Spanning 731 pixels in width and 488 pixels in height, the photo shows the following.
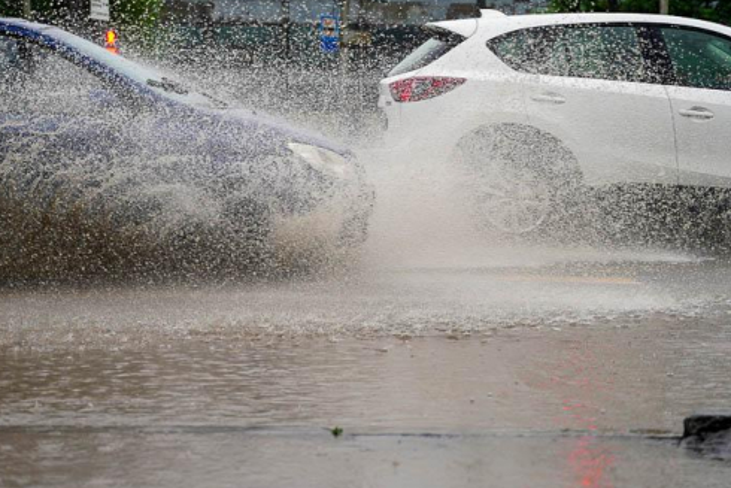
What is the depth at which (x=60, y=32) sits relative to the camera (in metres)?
9.01

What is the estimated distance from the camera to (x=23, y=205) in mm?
8245

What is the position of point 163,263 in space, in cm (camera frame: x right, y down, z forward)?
(-112, 11, 854)

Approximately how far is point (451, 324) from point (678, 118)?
3899 millimetres

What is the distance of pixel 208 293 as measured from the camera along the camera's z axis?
7.88 metres

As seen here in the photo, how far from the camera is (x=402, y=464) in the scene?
13.6 feet

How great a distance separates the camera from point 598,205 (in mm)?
9934

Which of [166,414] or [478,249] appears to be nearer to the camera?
[166,414]

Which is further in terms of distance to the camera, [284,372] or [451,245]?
[451,245]

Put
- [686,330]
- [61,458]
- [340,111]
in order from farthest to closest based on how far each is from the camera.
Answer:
[340,111] > [686,330] > [61,458]

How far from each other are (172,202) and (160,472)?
432cm

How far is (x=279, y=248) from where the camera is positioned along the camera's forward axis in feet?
27.7

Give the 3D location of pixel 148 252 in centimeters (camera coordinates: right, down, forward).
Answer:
(-119, 5, 845)

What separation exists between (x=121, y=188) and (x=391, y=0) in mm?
71826

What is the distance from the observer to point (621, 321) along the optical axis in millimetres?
6793

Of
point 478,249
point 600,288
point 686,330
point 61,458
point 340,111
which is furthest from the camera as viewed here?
point 340,111

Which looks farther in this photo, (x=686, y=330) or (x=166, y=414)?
(x=686, y=330)

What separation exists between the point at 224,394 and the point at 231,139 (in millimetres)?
3382

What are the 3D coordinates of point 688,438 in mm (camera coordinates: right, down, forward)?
(925, 555, 4472)

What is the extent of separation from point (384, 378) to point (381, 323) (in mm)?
1313

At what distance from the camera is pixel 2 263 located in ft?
27.5

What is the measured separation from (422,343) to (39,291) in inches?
106

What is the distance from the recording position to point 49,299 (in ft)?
25.3
